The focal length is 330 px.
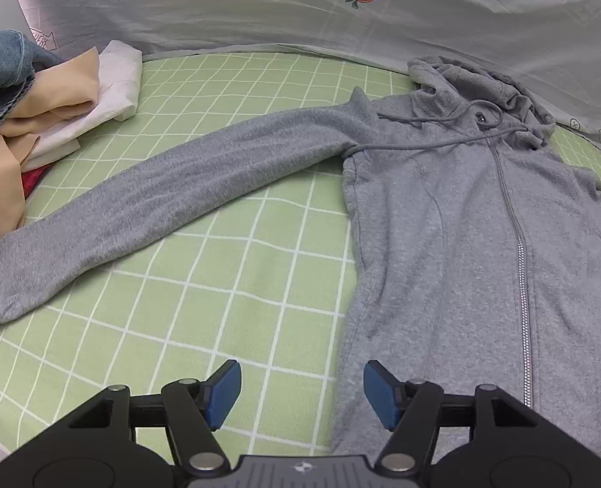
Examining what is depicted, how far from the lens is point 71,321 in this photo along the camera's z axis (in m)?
0.217

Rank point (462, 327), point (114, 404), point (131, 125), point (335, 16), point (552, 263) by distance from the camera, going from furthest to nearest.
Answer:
point (335, 16) > point (131, 125) > point (552, 263) > point (462, 327) > point (114, 404)

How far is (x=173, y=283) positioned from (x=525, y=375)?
0.935ft

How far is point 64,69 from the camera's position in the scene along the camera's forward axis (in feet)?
1.006

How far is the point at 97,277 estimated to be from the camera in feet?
0.791

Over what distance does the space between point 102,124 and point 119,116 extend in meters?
0.040

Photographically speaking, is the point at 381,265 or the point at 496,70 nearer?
the point at 381,265

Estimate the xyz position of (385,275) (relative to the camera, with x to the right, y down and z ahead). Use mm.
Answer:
(62, 22, 233)

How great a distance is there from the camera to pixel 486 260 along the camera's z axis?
24.7 centimetres

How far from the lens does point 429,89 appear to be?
1.202ft

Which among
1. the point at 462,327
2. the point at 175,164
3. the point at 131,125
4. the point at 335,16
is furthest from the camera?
the point at 335,16

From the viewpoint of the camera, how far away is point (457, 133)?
351 mm

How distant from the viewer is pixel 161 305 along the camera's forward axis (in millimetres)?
226

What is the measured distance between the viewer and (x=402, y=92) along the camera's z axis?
0.428m

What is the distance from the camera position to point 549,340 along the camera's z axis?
0.206 meters

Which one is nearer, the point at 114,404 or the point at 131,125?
the point at 114,404

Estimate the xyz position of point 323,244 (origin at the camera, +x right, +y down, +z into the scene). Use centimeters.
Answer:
(1.8, 0.0, 26.2)

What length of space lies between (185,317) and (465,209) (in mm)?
259

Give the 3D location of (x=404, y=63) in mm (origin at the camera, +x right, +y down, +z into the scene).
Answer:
(177, -321, 484)

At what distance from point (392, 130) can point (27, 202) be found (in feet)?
1.505

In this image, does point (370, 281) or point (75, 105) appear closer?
point (370, 281)

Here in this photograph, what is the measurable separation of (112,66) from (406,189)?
486mm

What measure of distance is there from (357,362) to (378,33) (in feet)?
1.749
